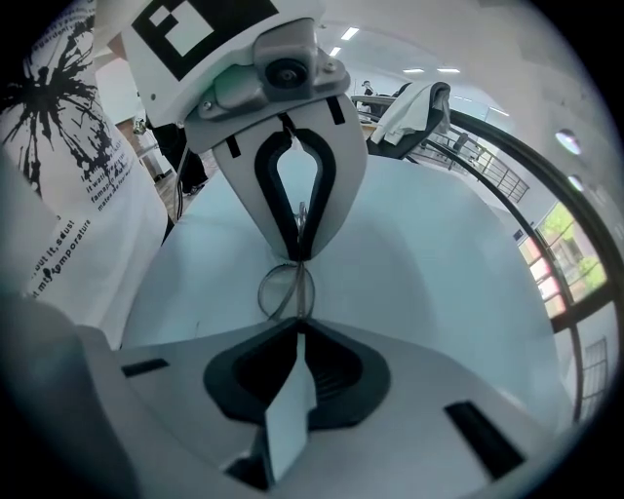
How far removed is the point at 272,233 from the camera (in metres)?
0.126

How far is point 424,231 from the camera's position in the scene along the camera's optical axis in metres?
0.200

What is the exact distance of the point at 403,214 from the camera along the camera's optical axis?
0.223 meters

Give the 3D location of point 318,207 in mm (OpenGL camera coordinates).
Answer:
(11, 33, -117)

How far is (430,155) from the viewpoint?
2.713 meters

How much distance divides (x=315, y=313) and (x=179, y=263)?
0.180 metres

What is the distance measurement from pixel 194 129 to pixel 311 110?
0.094 m

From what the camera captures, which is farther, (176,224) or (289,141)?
(176,224)

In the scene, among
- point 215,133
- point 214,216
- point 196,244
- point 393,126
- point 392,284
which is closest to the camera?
point 215,133

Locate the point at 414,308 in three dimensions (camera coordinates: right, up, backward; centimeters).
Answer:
(12.0, -6.6, -13.1)

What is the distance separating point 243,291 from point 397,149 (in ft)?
2.702

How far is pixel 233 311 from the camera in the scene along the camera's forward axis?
131 mm

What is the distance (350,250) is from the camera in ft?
0.582

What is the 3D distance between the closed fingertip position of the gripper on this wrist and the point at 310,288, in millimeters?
45

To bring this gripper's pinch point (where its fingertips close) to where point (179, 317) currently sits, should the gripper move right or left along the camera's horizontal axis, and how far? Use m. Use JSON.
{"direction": "left", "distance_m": 0.126}

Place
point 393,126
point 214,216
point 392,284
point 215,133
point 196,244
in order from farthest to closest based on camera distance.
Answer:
point 393,126 → point 214,216 → point 196,244 → point 392,284 → point 215,133

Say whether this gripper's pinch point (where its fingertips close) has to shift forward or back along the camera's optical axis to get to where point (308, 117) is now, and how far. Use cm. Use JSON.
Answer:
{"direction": "back", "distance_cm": 1.9}

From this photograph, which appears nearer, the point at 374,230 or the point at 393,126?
the point at 374,230

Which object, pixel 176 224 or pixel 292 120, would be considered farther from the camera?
pixel 176 224

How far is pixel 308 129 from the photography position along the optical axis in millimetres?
92

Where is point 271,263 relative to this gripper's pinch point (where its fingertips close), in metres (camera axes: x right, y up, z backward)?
(-0.031, 0.035, -0.058)

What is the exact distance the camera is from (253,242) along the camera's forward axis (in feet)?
0.599

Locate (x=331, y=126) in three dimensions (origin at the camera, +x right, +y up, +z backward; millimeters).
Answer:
(20, 91, -91)

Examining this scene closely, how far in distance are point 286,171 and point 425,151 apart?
4.610 m

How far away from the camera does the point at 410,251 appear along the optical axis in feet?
0.579

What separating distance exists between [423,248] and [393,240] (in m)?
0.051

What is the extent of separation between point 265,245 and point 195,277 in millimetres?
94
